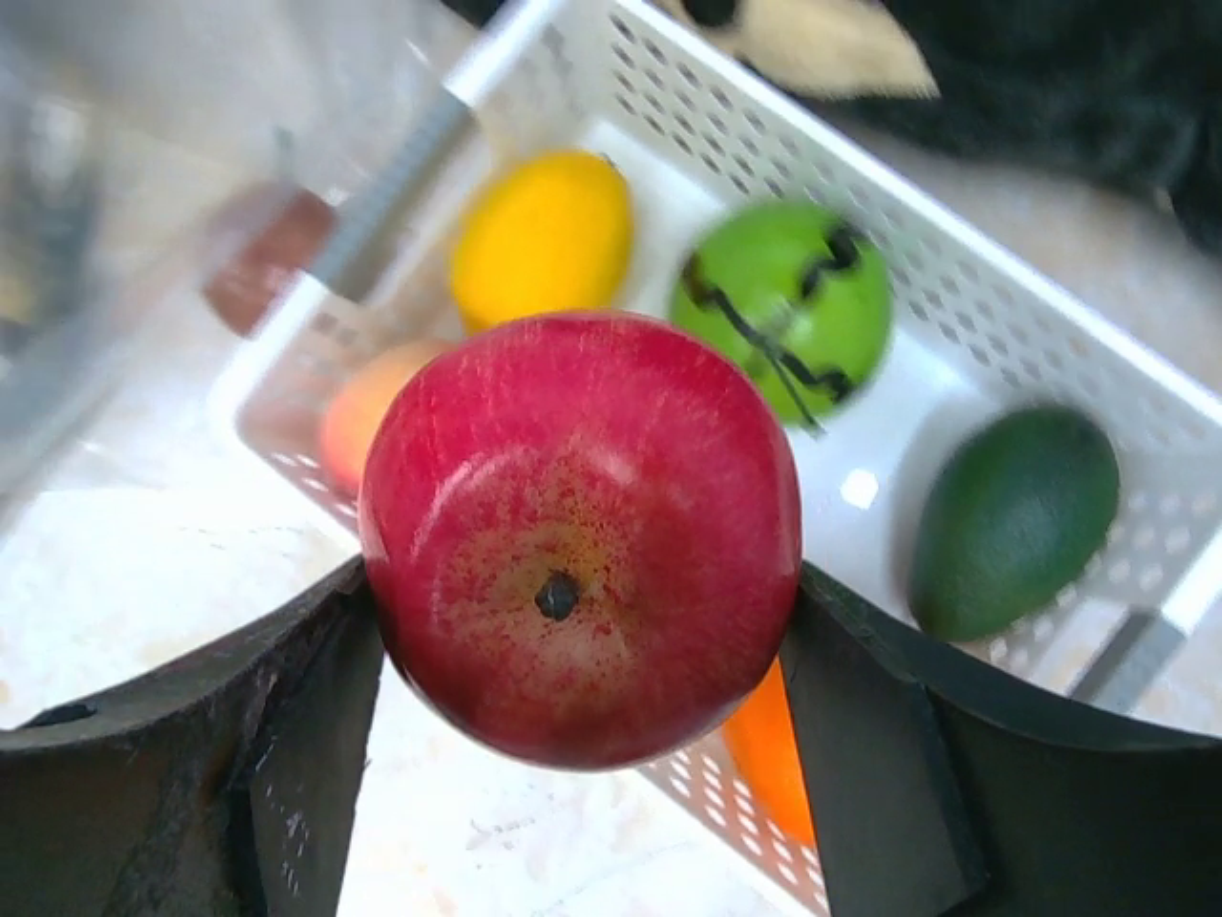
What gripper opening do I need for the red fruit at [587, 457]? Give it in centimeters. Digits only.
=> 6.9
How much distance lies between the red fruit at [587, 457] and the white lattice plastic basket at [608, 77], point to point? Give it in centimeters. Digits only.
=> 24.9
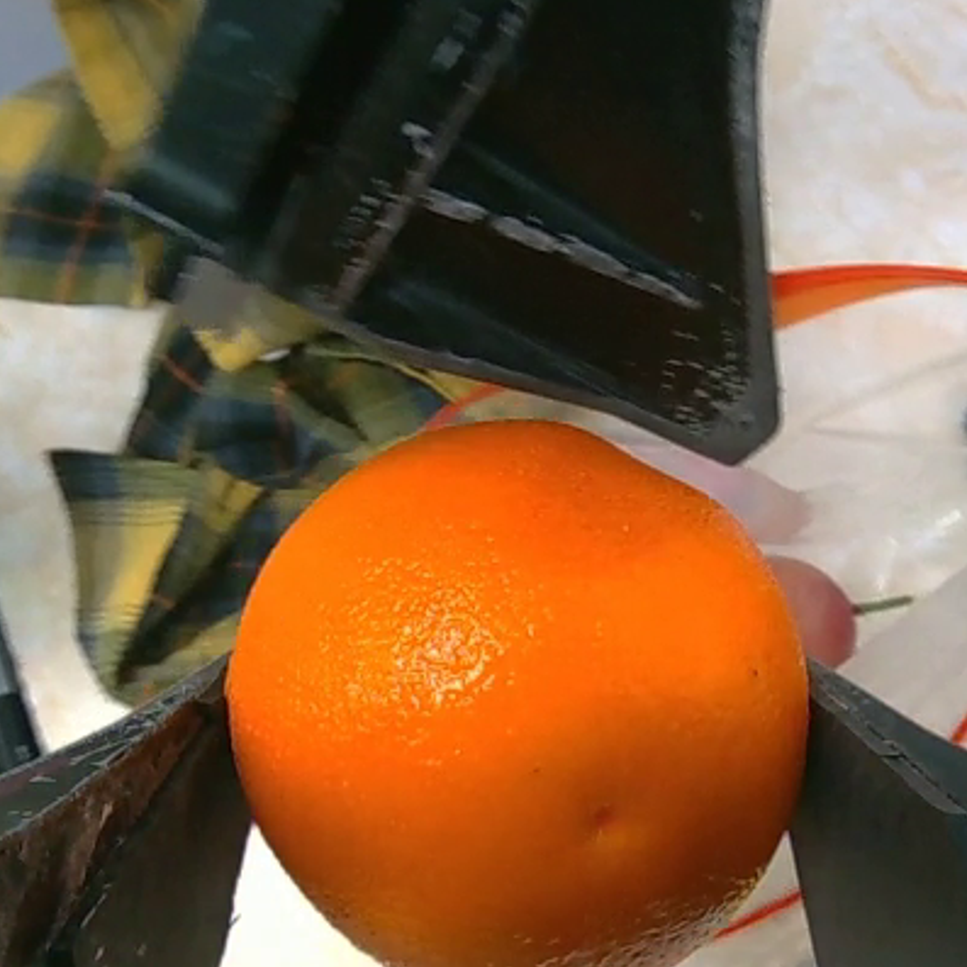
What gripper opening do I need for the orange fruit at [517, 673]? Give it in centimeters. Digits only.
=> 7.1
